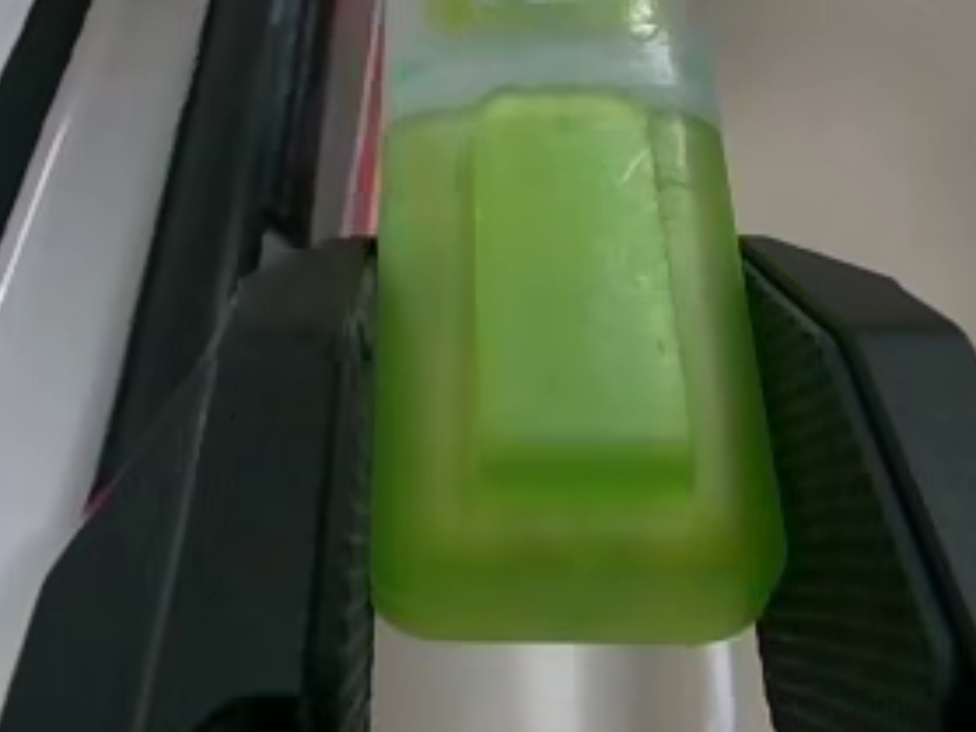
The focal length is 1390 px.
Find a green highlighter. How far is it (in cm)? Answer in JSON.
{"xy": [575, 464], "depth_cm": 8.2}
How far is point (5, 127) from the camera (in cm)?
18.0
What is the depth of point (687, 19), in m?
0.11
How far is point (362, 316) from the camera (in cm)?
8.8
